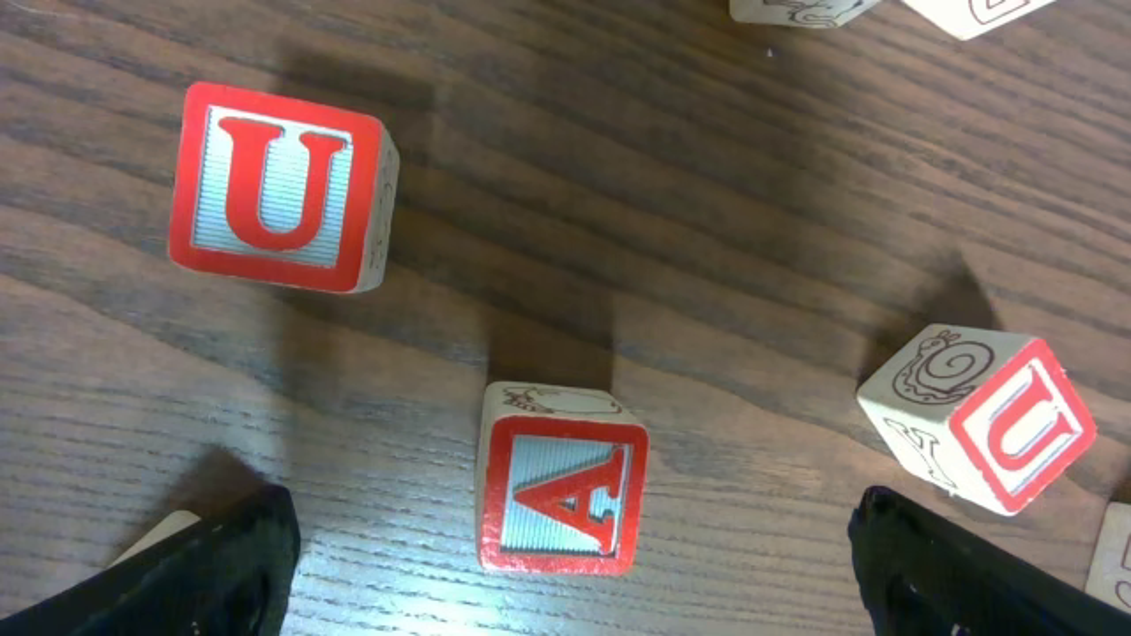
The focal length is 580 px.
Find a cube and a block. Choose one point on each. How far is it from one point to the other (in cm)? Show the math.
Cube: pixel (562, 440), depth ≈ 10.5 cm
Block: pixel (288, 161), depth ≈ 9.3 cm
Gap across the image ≈ 6.5 cm
Depth gap = 10.5 − 9.3 = 1.2 cm
Total distance = √(gap across the image² + depth gap²) = √(6.5² + 1.2²) = 6.6 cm
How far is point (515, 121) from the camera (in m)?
0.13
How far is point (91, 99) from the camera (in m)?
0.11
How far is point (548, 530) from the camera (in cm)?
10.6
